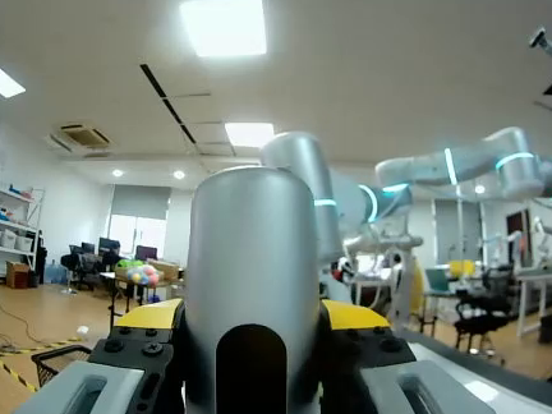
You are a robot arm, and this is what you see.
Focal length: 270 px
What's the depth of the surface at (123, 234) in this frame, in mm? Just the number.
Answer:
4947
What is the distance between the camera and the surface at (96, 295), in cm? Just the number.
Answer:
388.2
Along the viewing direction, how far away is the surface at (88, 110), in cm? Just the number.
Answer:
268.9
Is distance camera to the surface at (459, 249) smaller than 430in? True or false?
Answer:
True
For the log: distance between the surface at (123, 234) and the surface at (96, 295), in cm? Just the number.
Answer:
149.4
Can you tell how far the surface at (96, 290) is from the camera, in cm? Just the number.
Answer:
424.7
